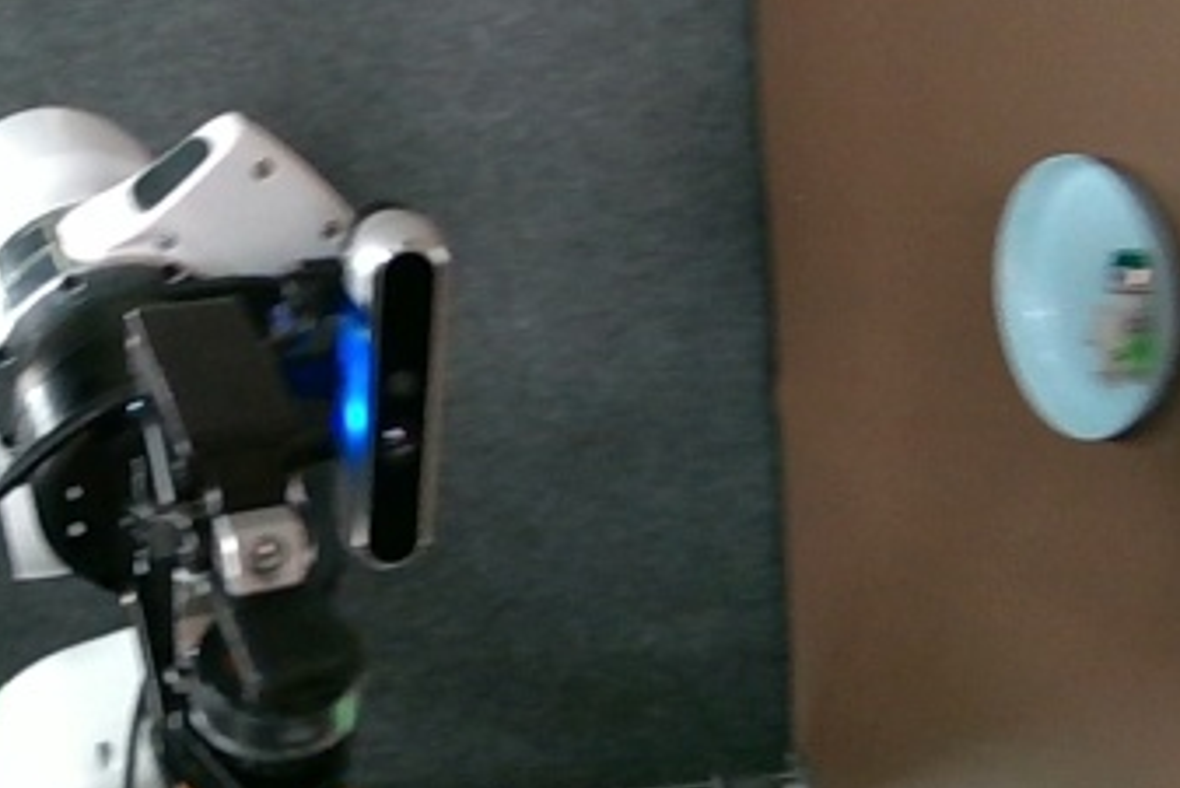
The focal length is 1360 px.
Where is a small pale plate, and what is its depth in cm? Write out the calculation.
Pixel: (1090, 313)
Endpoints: (1088, 159), (1088, 439)
Size in the image = 439 - 159 = 280 px
True size ≈ 18.1 cm
Depth = focal length · true size / size in the image = 1360 · 18.1 / 280 = 87.9 cm
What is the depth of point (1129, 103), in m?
0.824
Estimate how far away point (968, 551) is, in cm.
109.8
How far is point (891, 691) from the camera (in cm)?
128.7
